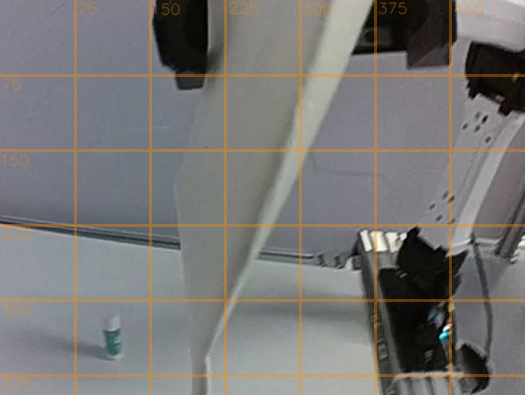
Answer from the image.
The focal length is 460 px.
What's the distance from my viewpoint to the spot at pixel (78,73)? 636 millimeters or so.
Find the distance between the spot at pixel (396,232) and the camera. Maybe 811 millimeters.
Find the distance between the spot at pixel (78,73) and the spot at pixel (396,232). I'd say 596 millimeters.
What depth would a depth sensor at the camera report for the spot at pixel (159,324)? 606 millimeters, roughly.
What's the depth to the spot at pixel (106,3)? 582 millimeters from the camera.
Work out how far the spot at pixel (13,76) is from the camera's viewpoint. Around 632 millimeters.
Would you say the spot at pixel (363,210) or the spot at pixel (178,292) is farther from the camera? Probably the spot at pixel (363,210).
